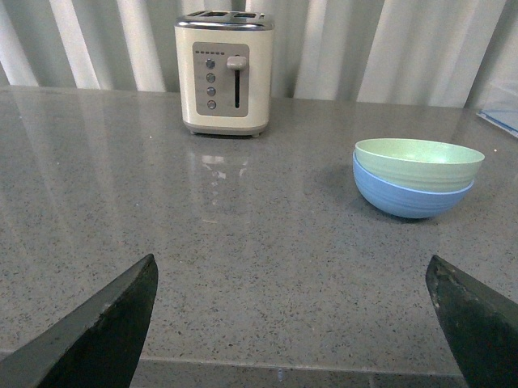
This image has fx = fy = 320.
Q1. How far is the green bowl at <419, 165> laterally from where the fingertips are?
A1. Measured sideways from the fingers, the position of the green bowl at <419, 165> is 147mm to the right.

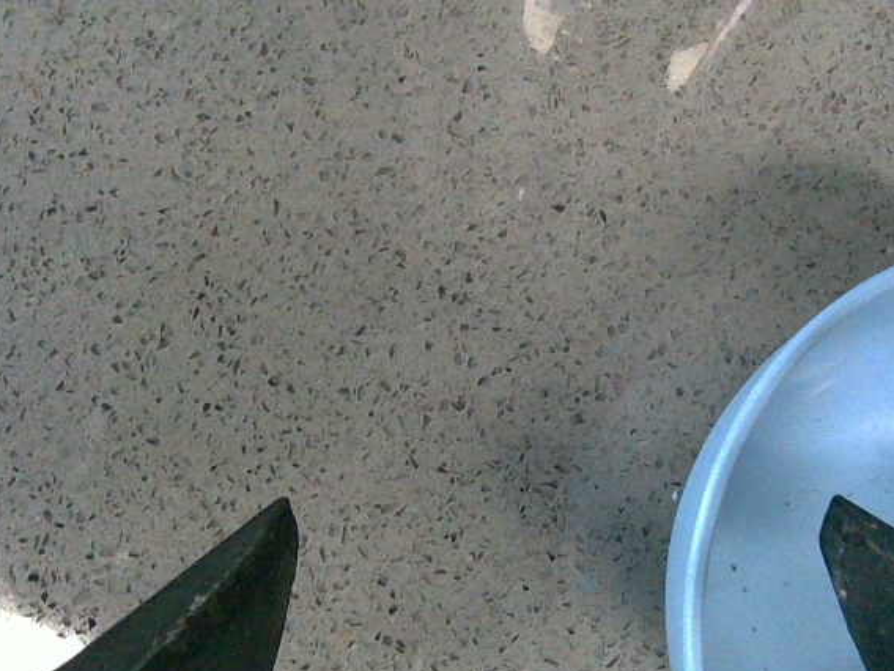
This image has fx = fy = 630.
Q2. How far is the blue bowl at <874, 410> laterally from where the fingertips are?
A2. Measured sideways from the fingers, the position of the blue bowl is 85mm to the right.

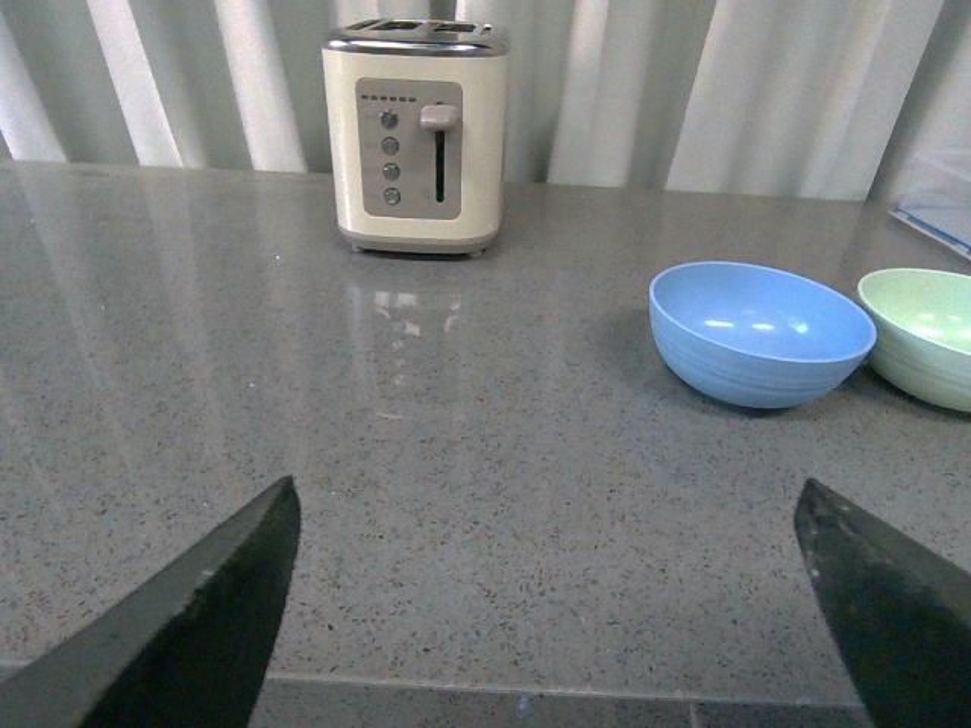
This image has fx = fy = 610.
Q3. How far is the blue bowl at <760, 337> laterally from where the fingertips are?
A3. Measured sideways from the fingers, the position of the blue bowl is 187mm to the right.

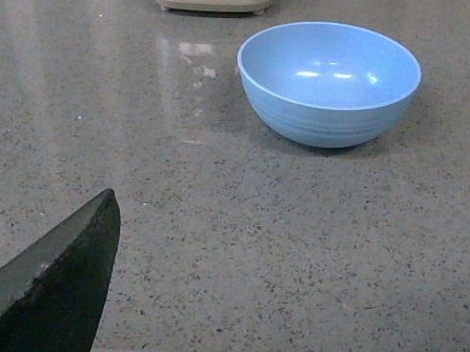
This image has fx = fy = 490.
Q4. How far is the blue bowl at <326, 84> laterally from where the fingertips are?
A4. Measured sideways from the fingers, the position of the blue bowl is 40mm to the right.

